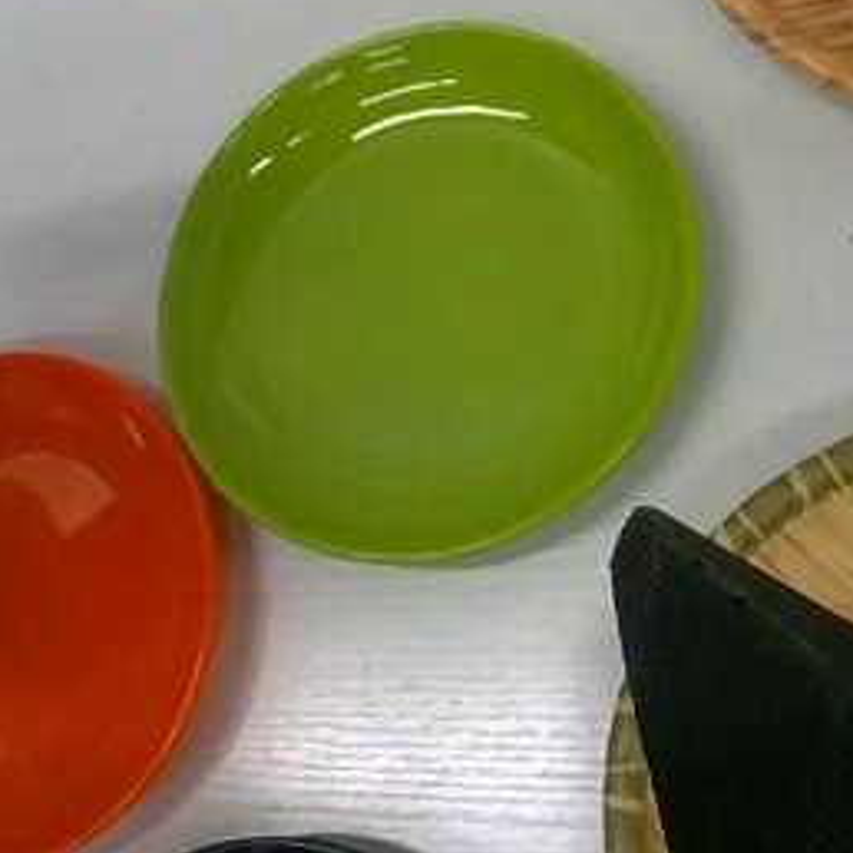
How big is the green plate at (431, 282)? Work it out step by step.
True size ≈ 14.9 cm
Edge pixels: (228, 495), (630, 93)
Size in pixels = √((630 - 228)² + (495 - 93)²) = 569 px
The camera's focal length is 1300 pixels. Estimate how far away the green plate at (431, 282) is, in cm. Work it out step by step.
Distance from the camera = focal length × true size / size in pixels = 1300 × 14.9 / 569 = 34.0 cm
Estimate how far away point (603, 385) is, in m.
0.33
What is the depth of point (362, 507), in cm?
34.3
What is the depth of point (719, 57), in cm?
34.1
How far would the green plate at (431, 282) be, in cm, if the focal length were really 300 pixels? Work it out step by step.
Distance from the camera = focal length × true size / size in pixels = 300 × 14.9 / 569 = 7.9 cm
